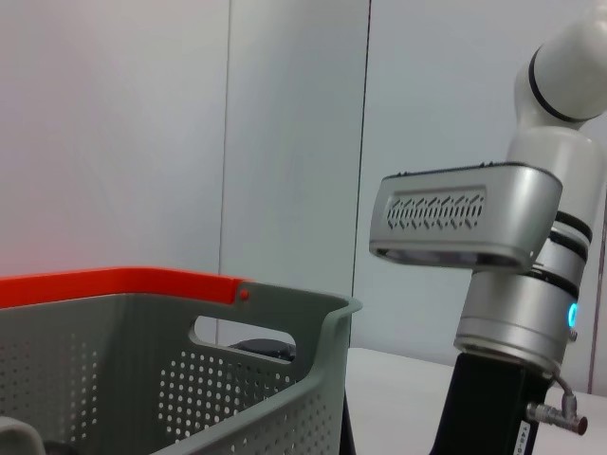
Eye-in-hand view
Query: Looking at this photo, is point (408, 122) farther from the camera than point (235, 247)?
A: No B: Yes
Result: B
Query: Looking at this photo, is point (339, 123) farther from the camera than point (521, 180)?
A: Yes B: No
Result: A
Query: Looking at this photo, is point (223, 102) farther from the camera than point (493, 109)?
A: Yes B: No
Result: B
Query: Report the depth value at point (294, 189).
A: 14.9 centimeters B: 83.1 centimeters C: 46.9 centimeters D: 26.4 centimeters
Result: B
Query: How far are point (521, 180) and point (339, 123) from each other?
A: 21.3 centimeters B: 109.5 centimeters C: 36.8 centimeters D: 63.5 centimeters
Result: D
Query: What distance separates point (235, 247) from point (223, 102)?
A: 17.7 centimeters B: 37.9 centimeters C: 8.3 centimeters D: 81.1 centimeters
Result: A
